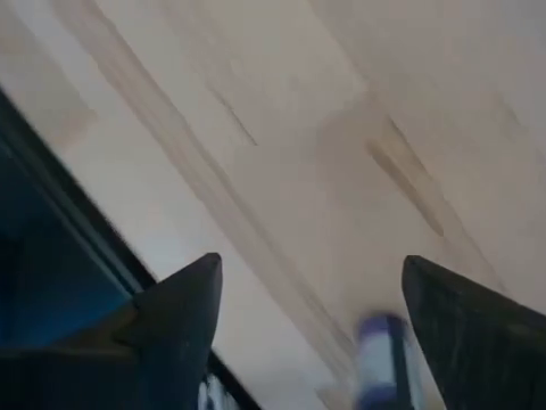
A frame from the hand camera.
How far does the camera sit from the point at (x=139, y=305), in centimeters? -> 6.7 cm
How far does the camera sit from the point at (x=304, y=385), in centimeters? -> 23.2 cm
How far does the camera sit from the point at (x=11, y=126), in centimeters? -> 23.5 cm
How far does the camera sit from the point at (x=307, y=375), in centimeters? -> 22.9 cm
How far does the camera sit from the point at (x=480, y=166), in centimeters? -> 16.7 cm
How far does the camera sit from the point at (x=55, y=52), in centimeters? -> 21.9 cm
